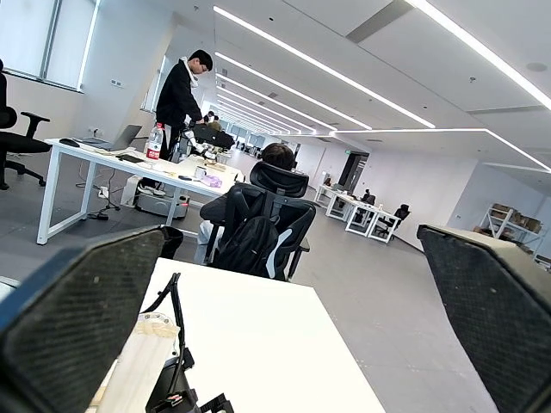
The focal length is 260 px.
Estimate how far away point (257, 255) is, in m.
1.344
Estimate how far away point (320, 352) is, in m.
0.665
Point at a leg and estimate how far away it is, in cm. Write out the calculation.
Pixel: (45, 215)
Edges: (41, 244), (57, 147)
Span in pixels = √((57 − 41)² + (244 − 147)²) = 98 px
Real span ≈ 67.8 cm
Depth = focal length × real span / span in pixels = 260 × 67.8 / 98 = 179.9 cm
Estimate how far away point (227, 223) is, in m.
1.329
